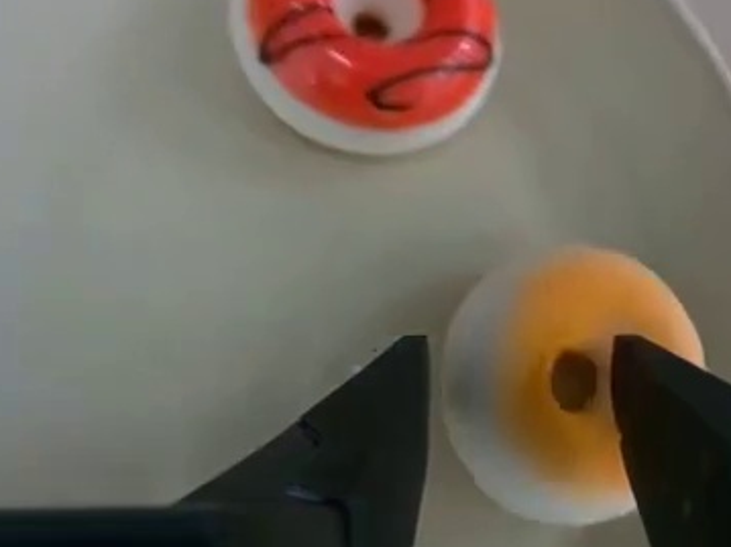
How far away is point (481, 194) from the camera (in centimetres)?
13.6

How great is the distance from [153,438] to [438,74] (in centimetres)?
8.1

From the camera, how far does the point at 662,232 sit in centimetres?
13.2

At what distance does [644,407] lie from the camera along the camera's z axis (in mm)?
93

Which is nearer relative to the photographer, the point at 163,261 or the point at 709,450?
the point at 709,450

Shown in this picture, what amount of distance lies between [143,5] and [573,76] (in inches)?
3.42

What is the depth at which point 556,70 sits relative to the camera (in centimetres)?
13.8

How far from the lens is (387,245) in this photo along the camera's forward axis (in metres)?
0.131

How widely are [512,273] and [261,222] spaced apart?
48mm

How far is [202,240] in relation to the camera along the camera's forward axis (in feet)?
0.417

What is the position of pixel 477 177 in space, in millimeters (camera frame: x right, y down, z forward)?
(23, -20, 136)

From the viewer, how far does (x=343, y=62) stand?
11.8 cm

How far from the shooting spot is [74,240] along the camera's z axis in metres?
0.124

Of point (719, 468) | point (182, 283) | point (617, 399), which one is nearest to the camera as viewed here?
point (719, 468)

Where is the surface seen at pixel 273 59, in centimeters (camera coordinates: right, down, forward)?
(-1.6, -3.8, 12.0)

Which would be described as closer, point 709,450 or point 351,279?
point 709,450

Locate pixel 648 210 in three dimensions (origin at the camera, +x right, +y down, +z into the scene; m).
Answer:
(0.060, -0.013, 0.133)

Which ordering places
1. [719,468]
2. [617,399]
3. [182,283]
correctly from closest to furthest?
[719,468] < [617,399] < [182,283]

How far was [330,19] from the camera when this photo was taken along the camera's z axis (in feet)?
0.393

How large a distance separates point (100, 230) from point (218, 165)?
0.023 metres

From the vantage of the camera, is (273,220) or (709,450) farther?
(273,220)

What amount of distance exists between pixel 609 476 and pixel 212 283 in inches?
3.03

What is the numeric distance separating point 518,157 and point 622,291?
42mm
